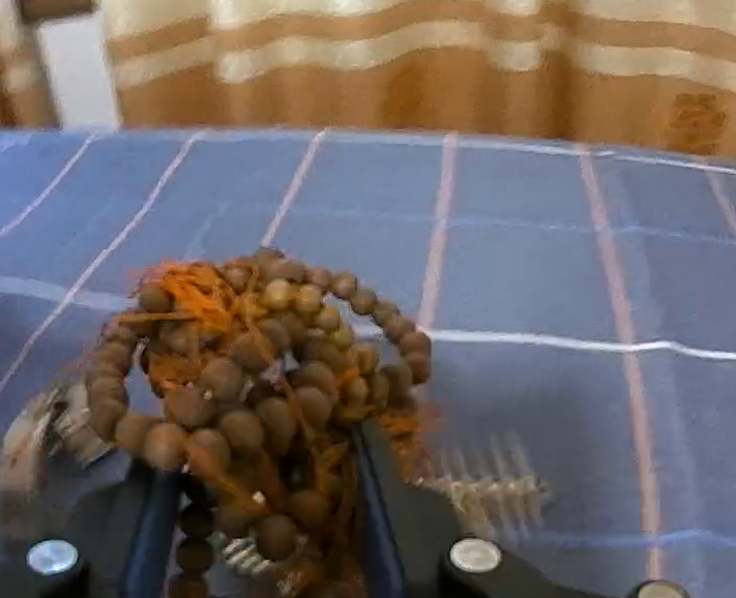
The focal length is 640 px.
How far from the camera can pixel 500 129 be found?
0.76 m

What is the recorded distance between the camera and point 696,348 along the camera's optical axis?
257mm

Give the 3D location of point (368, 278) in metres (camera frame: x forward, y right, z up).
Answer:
(0.306, 0.000, 0.010)

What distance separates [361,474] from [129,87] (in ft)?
2.59

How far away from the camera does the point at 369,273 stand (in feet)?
1.01

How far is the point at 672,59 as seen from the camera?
647 mm

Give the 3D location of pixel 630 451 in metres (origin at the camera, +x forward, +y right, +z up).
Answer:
(0.217, 0.099, -0.056)

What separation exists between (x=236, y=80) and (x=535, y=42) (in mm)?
355

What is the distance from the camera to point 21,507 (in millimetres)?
185

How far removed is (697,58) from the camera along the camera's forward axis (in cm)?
63.5

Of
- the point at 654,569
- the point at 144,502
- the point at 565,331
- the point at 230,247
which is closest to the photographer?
the point at 144,502

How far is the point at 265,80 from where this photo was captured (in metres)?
0.73

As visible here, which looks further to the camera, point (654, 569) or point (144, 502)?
point (654, 569)

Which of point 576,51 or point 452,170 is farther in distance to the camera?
point 576,51

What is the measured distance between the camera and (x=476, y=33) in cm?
72.4

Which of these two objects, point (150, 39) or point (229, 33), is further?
point (150, 39)

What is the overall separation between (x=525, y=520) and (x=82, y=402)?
16.9 cm

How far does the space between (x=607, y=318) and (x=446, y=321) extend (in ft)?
0.25

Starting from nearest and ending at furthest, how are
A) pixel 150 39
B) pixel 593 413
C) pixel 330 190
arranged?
pixel 593 413 → pixel 330 190 → pixel 150 39

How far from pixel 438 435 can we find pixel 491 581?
0.16 m

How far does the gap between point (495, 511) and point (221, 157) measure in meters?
0.30

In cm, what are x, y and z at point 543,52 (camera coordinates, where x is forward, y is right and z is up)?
(68.3, 21.4, 28.1)

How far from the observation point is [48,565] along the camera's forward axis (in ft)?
0.22
